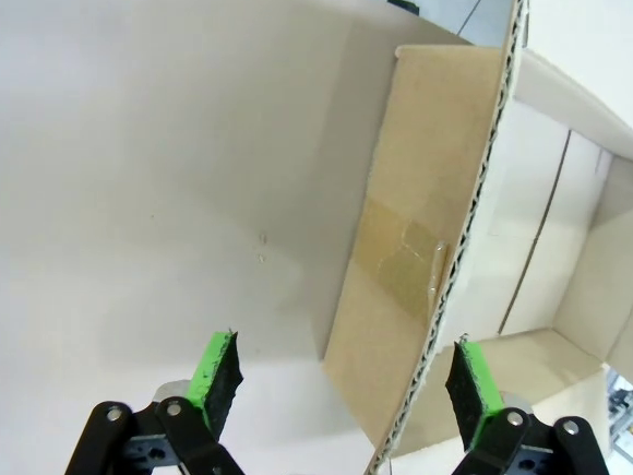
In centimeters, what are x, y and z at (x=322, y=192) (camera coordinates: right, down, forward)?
(0.4, -3.0, 26.3)

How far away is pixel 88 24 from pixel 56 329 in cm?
19.2

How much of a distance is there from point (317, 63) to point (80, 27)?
14.3 centimetres

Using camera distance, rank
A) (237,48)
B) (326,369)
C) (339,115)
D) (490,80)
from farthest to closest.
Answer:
(326,369)
(339,115)
(237,48)
(490,80)

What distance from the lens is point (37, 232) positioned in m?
0.198

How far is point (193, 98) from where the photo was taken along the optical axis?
20.9cm

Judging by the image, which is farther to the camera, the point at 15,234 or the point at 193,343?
the point at 193,343

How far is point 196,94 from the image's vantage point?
0.209 meters

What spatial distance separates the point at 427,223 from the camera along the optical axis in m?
0.209

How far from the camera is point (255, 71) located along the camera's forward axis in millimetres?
216

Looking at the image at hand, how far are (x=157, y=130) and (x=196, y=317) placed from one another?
0.128 metres

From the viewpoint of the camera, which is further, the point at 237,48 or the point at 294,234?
the point at 294,234

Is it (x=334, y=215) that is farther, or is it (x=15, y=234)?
(x=334, y=215)

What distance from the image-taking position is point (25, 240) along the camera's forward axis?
0.196 meters

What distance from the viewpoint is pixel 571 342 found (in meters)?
0.427

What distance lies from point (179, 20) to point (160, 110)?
5.3cm

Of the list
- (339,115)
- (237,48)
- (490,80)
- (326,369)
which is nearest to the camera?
(490,80)

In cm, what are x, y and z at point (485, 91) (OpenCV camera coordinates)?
(8.2, -7.2, 17.3)

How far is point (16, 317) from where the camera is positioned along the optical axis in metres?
0.207

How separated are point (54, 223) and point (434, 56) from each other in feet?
0.806

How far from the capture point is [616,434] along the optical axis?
1544 mm

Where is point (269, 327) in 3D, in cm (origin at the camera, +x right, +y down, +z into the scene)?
(-3.5, 6.6, 28.8)

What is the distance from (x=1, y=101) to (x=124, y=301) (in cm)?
14.9
